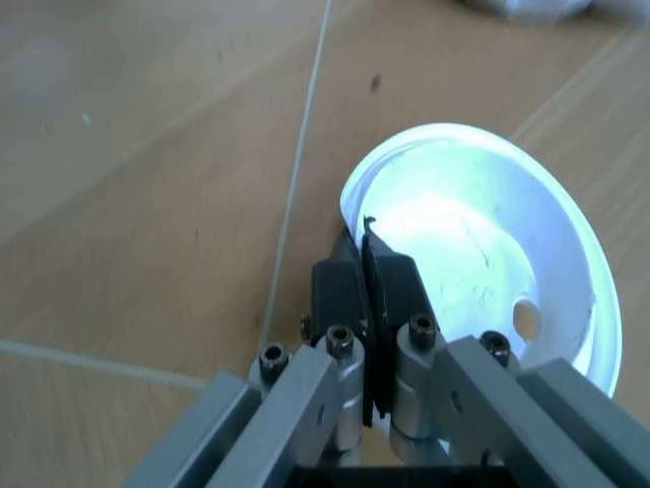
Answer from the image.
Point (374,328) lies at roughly 4.0 inches from the camera.
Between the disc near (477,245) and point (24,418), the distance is 9.0 inches.
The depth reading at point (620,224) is 6.8 inches.
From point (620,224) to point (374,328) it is 6.4 inches.
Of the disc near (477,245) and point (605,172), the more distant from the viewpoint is point (605,172).
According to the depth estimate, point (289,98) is 9.1 inches from the camera.
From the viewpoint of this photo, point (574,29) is 9.1 inches away.
